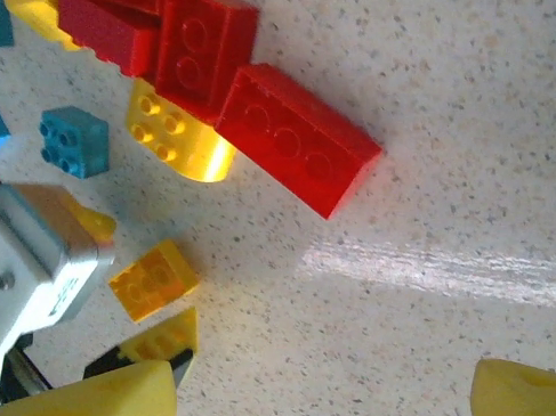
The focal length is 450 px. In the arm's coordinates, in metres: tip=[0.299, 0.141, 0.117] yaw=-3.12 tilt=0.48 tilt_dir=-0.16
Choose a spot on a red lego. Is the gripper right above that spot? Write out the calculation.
Red lego: pixel (297, 138)
Where the gripper would land: (441, 213)
Offset right in the image ≈ -0.053 m
Offset up in the image ≈ 0.031 m
Image right, in the arm's axes = (cos(yaw), sin(yaw)) = (cos(-3.12), sin(-3.12)) = (-1.000, -0.022)
Image up, in the arm's axes = (-sin(yaw), cos(yaw)) = (0.022, -1.000)
Move = offset right × image right + offset up × image up = -0.053 × (-1.000, -0.022) + 0.031 × (0.022, -1.000) = (0.054, -0.030) m
Goal = tip + move = (0.299, 0.141) + (0.054, -0.030) = (0.353, 0.111) m
Distance to move = √(0.054² + (-0.030)²) = 0.062 m
Lined up (within 0.02 m)? 0.062 ≥ 0.02, so no
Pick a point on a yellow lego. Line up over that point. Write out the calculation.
Yellow lego: pixel (183, 143)
Where the gripper would land: (441, 213)
Offset right in the image ≈ -0.117 m
Offset up in the image ≈ 0.023 m
Image right, in the arm's axes = (cos(yaw), sin(yaw)) = (cos(-3.12), sin(-3.12)) = (-1.000, -0.022)
Image up, in the arm's axes = (-sin(yaw), cos(yaw)) = (0.022, -1.000)
Move = offset right × image right + offset up × image up = -0.117 × (-1.000, -0.022) + 0.023 × (0.022, -1.000) = (0.118, -0.020) m
Goal = tip + move = (0.299, 0.141) + (0.118, -0.020) = (0.417, 0.121) m
Distance to move = √(0.118² + (-0.020)²) = 0.120 m
Already lined up (within 0.02 m)? 0.120 ≥ 0.02, so no
